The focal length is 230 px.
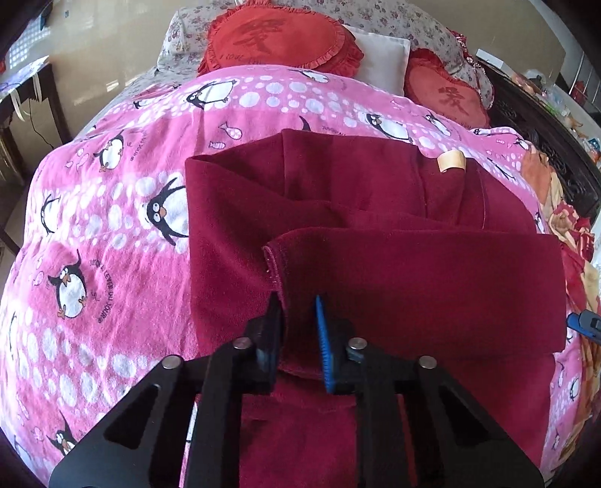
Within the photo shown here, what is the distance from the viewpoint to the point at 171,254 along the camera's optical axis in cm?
14.6

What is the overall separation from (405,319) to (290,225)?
3.46 inches

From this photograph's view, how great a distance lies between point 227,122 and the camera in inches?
6.81

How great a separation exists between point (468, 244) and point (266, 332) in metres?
0.161

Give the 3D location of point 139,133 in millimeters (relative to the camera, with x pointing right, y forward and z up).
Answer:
(-148, 162, 106)

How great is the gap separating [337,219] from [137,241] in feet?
0.481

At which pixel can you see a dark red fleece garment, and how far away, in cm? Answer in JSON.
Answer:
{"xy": [376, 210], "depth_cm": 15.1}

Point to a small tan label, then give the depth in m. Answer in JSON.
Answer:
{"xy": [452, 160], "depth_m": 0.155}

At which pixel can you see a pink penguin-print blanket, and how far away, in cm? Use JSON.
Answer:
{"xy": [113, 233], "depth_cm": 14.2}

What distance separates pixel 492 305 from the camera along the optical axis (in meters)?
0.132

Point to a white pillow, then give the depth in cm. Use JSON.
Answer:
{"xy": [379, 56], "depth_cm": 46.5}

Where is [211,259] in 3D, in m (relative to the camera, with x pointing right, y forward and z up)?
(-0.046, 0.118, -0.007)

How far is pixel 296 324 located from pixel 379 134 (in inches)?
7.64

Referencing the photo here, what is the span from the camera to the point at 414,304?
0.415 feet

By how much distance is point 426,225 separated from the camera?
14.8 cm

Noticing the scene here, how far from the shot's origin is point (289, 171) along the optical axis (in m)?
0.145

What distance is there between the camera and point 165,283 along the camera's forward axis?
0.457 ft

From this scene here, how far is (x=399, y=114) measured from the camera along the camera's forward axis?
0.789 ft

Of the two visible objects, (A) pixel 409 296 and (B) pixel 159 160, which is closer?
(A) pixel 409 296

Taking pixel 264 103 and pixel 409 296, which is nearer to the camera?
pixel 409 296
